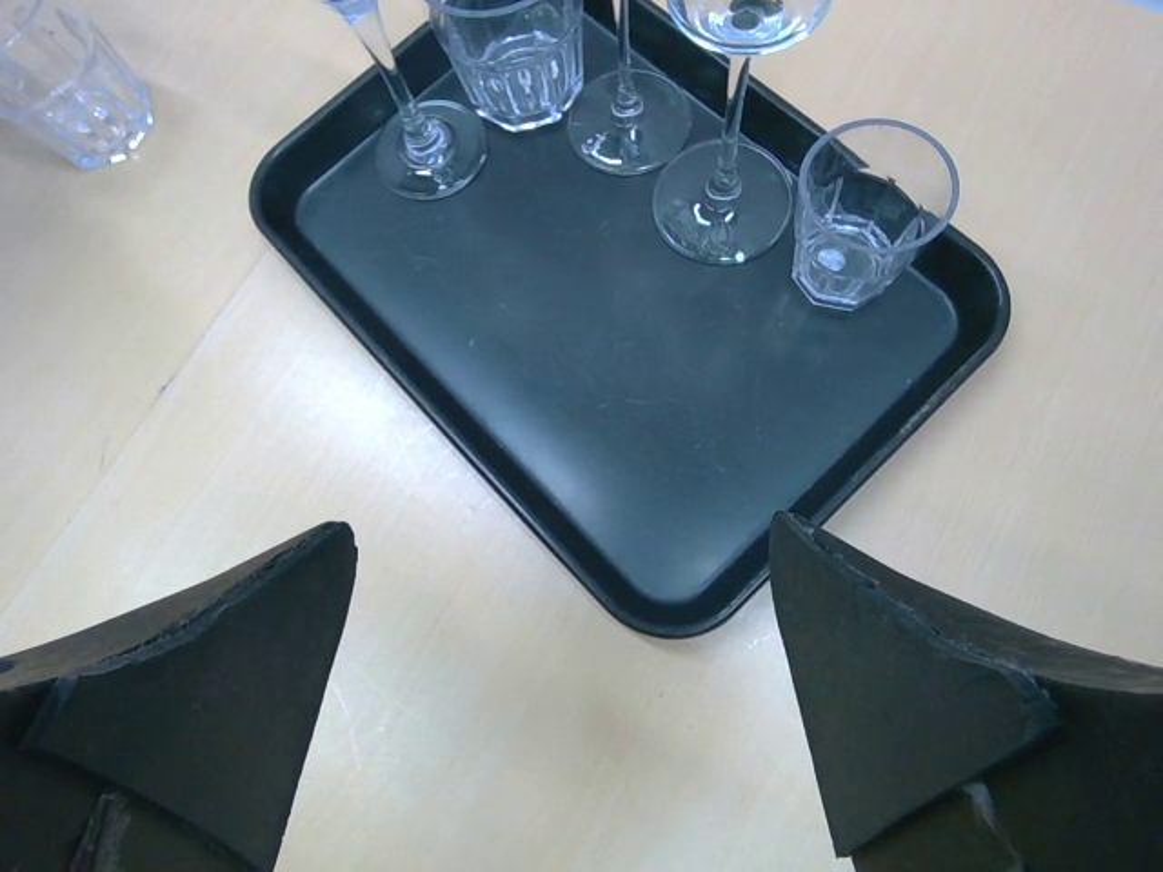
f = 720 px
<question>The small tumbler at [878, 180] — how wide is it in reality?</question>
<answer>8.4 cm</answer>
